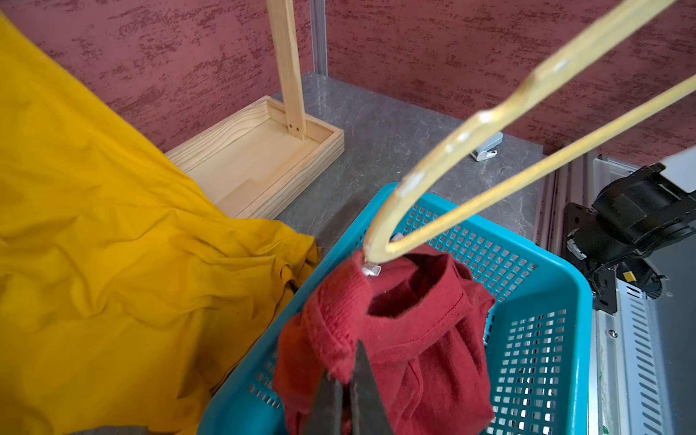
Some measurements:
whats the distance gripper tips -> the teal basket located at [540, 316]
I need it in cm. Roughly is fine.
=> 32 centimeters
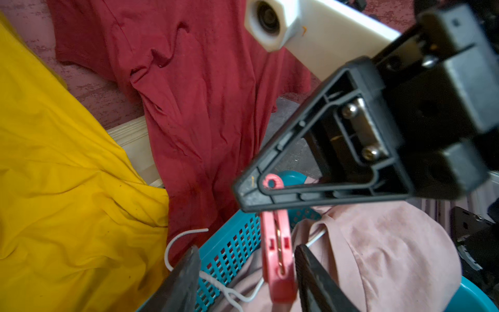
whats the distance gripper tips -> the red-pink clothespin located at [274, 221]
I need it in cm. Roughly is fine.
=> 3 centimeters
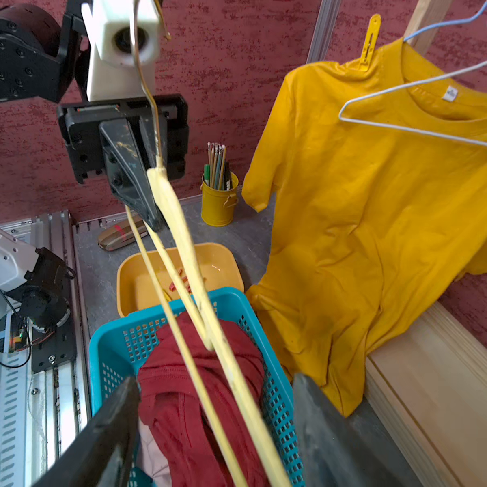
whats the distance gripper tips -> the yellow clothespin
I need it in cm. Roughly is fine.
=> 44 centimeters
